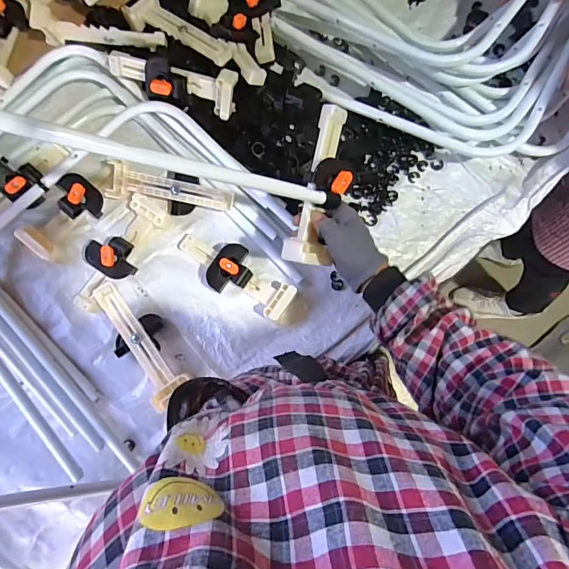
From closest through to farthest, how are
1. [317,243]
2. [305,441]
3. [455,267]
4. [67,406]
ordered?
[305,441] → [317,243] → [67,406] → [455,267]

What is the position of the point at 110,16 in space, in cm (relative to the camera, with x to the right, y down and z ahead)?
(-27.6, -42.6, 63.1)

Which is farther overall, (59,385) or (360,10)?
(360,10)

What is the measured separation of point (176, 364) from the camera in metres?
0.610

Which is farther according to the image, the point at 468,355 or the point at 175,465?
the point at 468,355

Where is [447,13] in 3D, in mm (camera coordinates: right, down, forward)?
(302, -501, 734)

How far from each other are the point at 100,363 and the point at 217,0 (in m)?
0.635

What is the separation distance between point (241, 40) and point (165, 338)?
19.49 inches

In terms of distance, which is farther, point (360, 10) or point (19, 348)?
point (360, 10)

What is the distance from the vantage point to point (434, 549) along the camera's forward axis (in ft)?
0.500

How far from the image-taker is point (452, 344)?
0.391 meters

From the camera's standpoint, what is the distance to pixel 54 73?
0.684 m

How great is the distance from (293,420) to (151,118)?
0.598m

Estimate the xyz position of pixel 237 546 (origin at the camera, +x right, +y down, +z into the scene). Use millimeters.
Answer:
(-19, 104, 157)

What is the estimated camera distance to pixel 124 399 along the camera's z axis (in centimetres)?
59.6

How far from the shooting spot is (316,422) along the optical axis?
22.0 centimetres

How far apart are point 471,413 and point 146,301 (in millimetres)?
481

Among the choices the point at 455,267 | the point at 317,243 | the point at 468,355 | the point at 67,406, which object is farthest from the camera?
the point at 455,267

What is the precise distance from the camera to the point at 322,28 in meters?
0.713

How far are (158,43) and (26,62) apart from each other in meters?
0.237

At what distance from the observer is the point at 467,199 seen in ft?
2.194

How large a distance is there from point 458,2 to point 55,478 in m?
1.047

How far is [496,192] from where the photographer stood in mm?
665
